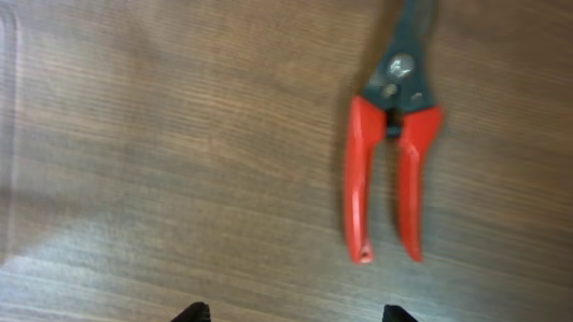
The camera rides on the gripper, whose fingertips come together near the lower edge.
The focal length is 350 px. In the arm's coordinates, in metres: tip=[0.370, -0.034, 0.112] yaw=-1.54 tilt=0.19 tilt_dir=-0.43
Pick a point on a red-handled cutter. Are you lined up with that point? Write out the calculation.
Red-handled cutter: pixel (394, 97)
Where the gripper would land: (280, 198)
Offset right in the image: about 0.062 m
Offset up in the image: about 0.061 m
Image right, in the arm's axes = (cos(yaw), sin(yaw)) = (cos(-1.54), sin(-1.54)) = (0.031, -1.000)
Image up, in the arm's axes = (-sin(yaw), cos(yaw)) = (1.000, 0.031)
Move = offset right * image right + offset up * image up = 0.062 * (0.031, -1.000) + 0.061 * (1.000, 0.031) = (0.063, -0.060) m
Target = tip + move = (0.370, -0.034) + (0.063, -0.060) = (0.433, -0.094) m
Length of the move = sqrt(0.063^2 + (-0.060)^2) = 0.087 m
Lined up (within 0.02 m)? 0.087 >= 0.02, so no
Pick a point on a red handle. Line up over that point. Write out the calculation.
Red handle: pixel (423, 122)
Where the gripper would land: (280, 198)
Offset right in the image: about 0.079 m
Offset up in the image: about 0.048 m
Image right, in the arm's axes = (cos(yaw), sin(yaw)) = (cos(-1.54), sin(-1.54)) = (0.031, -1.000)
Image up, in the arm's axes = (-sin(yaw), cos(yaw)) = (1.000, 0.031)
Move = offset right * image right + offset up * image up = 0.079 * (0.031, -1.000) + 0.048 * (1.000, 0.031) = (0.050, -0.078) m
Target = tip + move = (0.370, -0.034) + (0.050, -0.078) = (0.420, -0.112) m
Length of the move = sqrt(0.050^2 + (-0.078)^2) = 0.093 m
Lined up before moving (within 0.02 m)? 0.093 >= 0.02, so no
